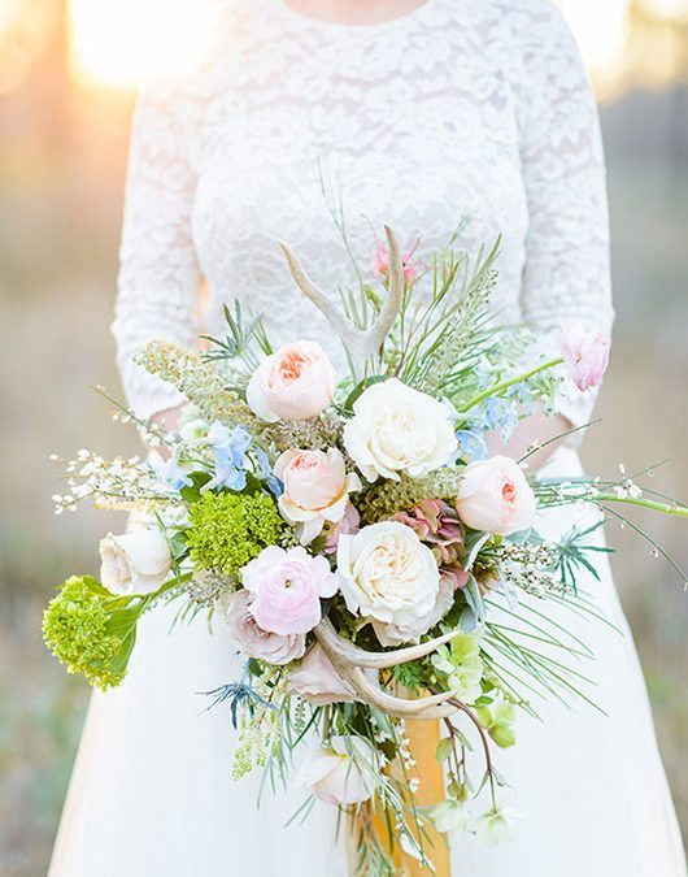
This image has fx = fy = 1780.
1. Which is at a greater distance from the camera, the flower stem seen at (x=508, y=383) or the lace sleeve seen at (x=155, y=248)?
The lace sleeve.
2. width of the antler seen at (x=345, y=325) in cm?
13 cm.
3. Jaw opening for the white garden rose seen at (x=388, y=574) in cm?
9 cm.
4. how far away is the antler seen at (x=345, y=325) from the lace sleeve seen at (x=155, y=248)
Measure in cm.
61 cm.
